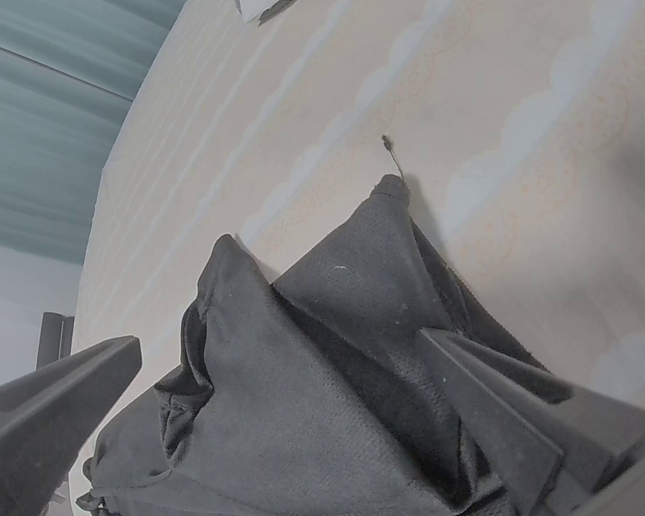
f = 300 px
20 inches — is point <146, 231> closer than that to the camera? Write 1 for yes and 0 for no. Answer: 1
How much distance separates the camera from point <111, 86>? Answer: Approximately 42.9 inches.
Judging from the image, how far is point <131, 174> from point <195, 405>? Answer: Approximately 22.6 inches.
